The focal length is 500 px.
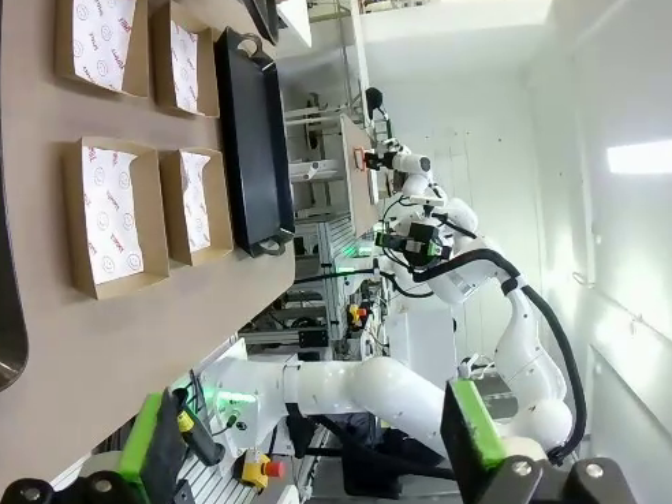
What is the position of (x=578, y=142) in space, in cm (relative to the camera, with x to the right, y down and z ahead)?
(186.7, -82.2, 342.8)

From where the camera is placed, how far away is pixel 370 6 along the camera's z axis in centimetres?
410.0

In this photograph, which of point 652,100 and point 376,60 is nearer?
point 652,100

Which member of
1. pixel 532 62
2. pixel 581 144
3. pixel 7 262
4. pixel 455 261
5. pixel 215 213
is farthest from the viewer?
pixel 532 62

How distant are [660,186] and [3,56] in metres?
2.908

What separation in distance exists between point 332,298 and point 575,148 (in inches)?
94.77

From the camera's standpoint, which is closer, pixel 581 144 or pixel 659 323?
pixel 659 323

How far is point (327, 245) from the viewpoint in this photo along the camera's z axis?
2557 mm

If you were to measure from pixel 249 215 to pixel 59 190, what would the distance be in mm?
465

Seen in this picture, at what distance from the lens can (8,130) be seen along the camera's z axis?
0.327 meters

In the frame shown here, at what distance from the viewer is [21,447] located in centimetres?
30.9

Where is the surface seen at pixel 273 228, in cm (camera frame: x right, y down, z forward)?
(-12.3, -4.6, 97.8)

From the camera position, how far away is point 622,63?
8.277 feet

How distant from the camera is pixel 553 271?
4.294 m

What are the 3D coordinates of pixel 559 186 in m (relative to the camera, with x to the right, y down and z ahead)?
(1.976, -0.564, 4.049)

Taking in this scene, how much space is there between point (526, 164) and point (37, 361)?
15.451 ft

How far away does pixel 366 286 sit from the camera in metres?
2.800

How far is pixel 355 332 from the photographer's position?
8.625 ft

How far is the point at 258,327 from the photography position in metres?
2.549

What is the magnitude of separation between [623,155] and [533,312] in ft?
7.805

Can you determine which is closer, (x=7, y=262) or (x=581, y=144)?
(x=7, y=262)

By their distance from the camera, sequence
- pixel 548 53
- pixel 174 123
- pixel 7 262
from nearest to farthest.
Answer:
pixel 7 262
pixel 174 123
pixel 548 53

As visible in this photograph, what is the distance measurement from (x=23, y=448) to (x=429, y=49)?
427.0 centimetres
